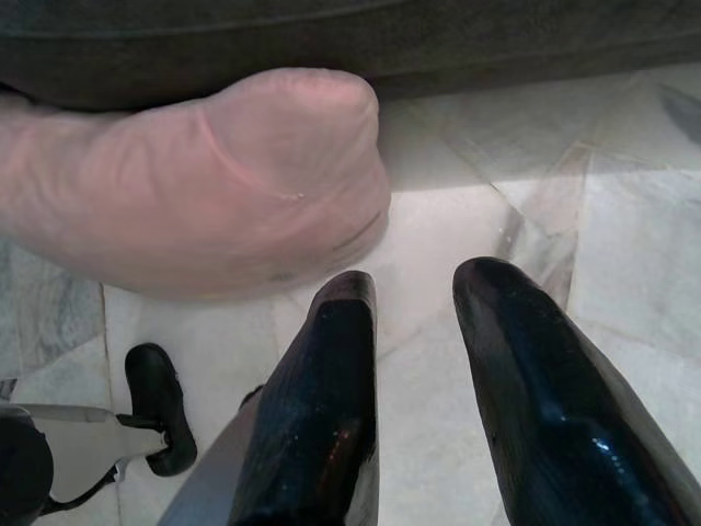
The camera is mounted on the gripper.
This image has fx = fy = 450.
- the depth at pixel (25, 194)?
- 34.9 centimetres
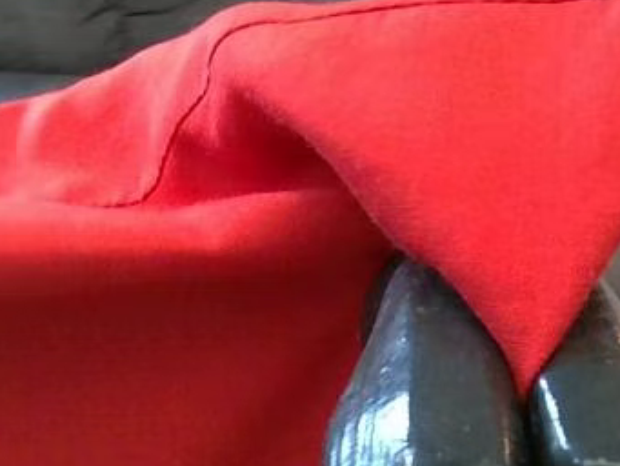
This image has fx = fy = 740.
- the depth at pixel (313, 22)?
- 7.6 centimetres
